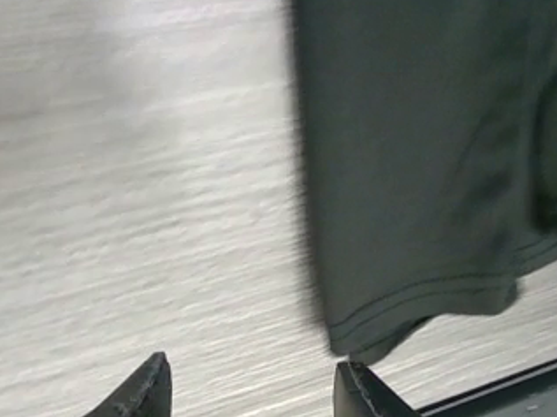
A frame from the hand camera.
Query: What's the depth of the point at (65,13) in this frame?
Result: The distance from the camera to the point at (65,13) is 19.5 cm.
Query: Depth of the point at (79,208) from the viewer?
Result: The depth of the point at (79,208) is 21.6 cm.
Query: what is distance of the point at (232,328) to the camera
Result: From the viewpoint of this photo, the point at (232,328) is 25.7 cm away.
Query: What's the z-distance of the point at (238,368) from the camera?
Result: The estimated depth of the point at (238,368) from the camera is 26.5 cm.
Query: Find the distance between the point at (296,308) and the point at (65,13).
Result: Measured point to point, the point at (296,308) and the point at (65,13) are 13.4 cm apart.
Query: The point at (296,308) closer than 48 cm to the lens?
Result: Yes
